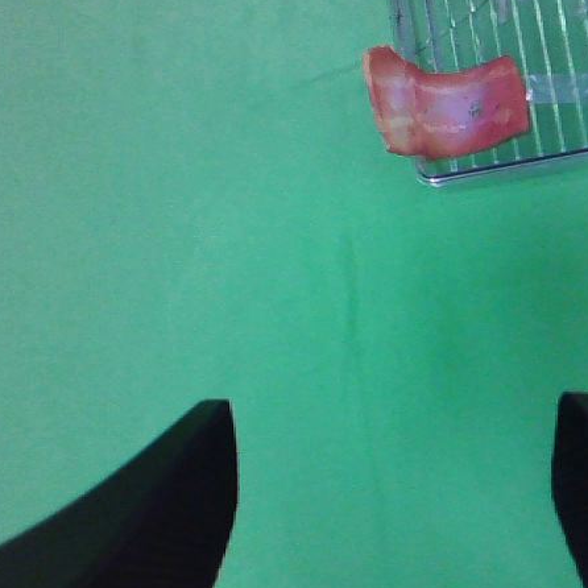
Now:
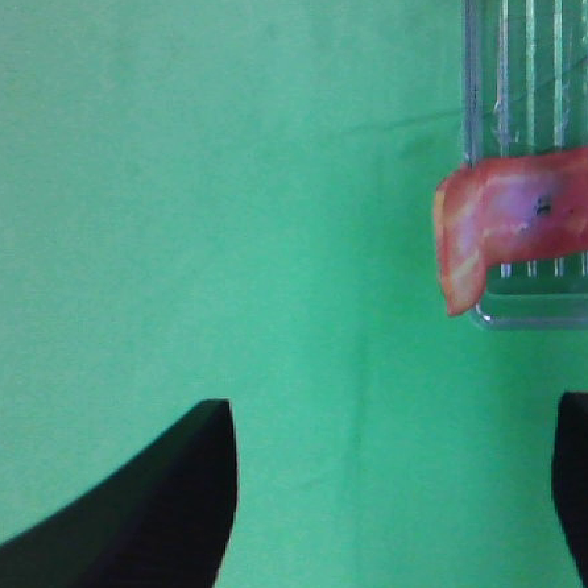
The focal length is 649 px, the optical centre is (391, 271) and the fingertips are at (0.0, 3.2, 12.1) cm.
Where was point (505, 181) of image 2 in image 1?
[440, 92]
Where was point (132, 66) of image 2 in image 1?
[146, 57]
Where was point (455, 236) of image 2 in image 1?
[386, 94]
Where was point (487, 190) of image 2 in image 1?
[422, 92]
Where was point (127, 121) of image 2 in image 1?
[145, 99]
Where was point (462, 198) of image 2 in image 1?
[390, 71]
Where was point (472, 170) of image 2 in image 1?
[399, 58]
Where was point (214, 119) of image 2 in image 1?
[211, 86]
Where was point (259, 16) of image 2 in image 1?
[238, 7]
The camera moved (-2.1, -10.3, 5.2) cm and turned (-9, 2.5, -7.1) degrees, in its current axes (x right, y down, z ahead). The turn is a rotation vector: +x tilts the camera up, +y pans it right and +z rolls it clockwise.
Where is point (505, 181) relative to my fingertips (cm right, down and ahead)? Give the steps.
Same point in image 1: (440, 92)
Lens distortion: small
Corrected for the turn = (440, 92) rotated by (9, -2.5, 7.1) degrees = (443, -16)
Parallax in y = -16 - 181 = -197 px
Pixels from centre = -16 - 271 = -287 px
Depth = (focal length * move down - pixels from centre * move ahead) / parallax = (649 * (-10.3) - (-287) * 5.2) / (-197) = (-6684.7 - (-1492.4)) / (-197) = -5192.3 / (-197) = 26.4 cm
Right of the camera = (x - centre x) * depth / focal length = (505 - 391) * 26.4 / 649 = 4.6 cm
Down from the camera = (y - centre y) * depth / focal length = (181 - 271) * 26.4 / 649 = -3.7 cm
Offset = (right, down, depth) - fingertips = (4.6, -3.7, 26.4) - (0.0, 3.2, 12.1) = (4.6, -6.9, 14.3) cm
Between the fingers? no
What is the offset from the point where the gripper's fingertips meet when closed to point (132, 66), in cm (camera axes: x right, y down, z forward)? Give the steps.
Same point in image 1: (146, 57)
Lens distortion: small
Corrected for the turn = (146, 57) rotated by (9, -2.5, 7.1) degrees = (132, -102)
Parallax in y = -102 - 66 = -168 px
Pixels from centre = -102 - 271 = -373 px
Depth = (focal length * move down - pixels from centre * move ahead) / parallax = (649 * (-10.3) - (-373) * 5.2) / (-168) = (-6684.7 - (-1939.6)) / (-168) = -4745.1 / (-168) = 28.2 cm
Right of the camera = (x - centre x) * depth / focal length = (132 - 391) * 28.2 / 649 = -11.3 cm
Down from the camera = (y - centre y) * depth / focal length = (66 - 271) * 28.2 / 649 = -8.9 cm
Offset = (right, down, depth) - fingertips = (-11.3, -8.9, 28.2) - (0.0, 3.2, 12.1) = (-11.3, -12.1, 16.1) cm
Between the fingers? no
